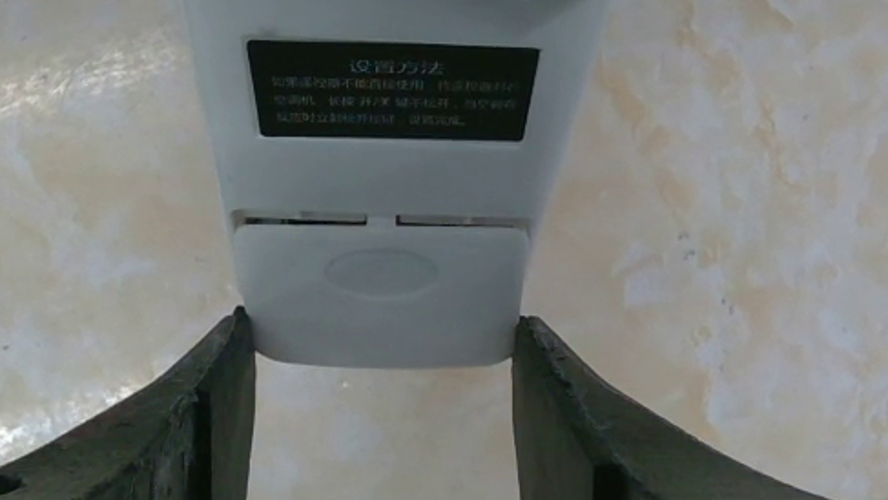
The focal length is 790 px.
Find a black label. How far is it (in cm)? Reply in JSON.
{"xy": [336, 90], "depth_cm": 10.0}
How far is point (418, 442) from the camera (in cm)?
26.5
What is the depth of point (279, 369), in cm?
25.0
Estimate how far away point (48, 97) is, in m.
0.220
